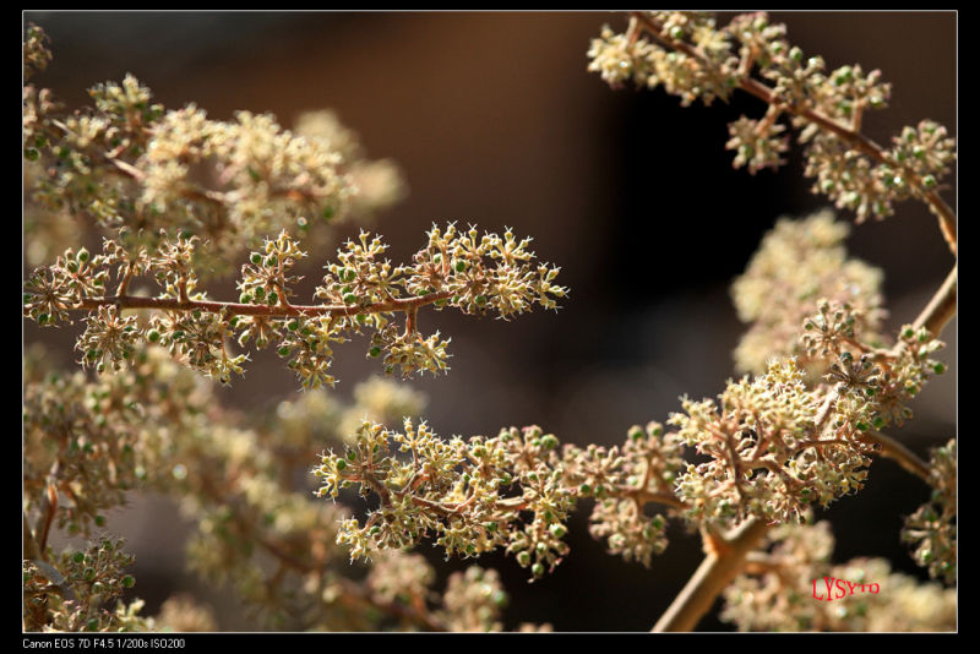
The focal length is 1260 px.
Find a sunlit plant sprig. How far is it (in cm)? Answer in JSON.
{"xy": [725, 490], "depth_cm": 20.0}
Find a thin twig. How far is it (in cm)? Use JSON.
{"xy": [822, 124], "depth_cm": 23.6}
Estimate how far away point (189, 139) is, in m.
0.203
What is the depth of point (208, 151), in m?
0.206
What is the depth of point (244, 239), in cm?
20.8
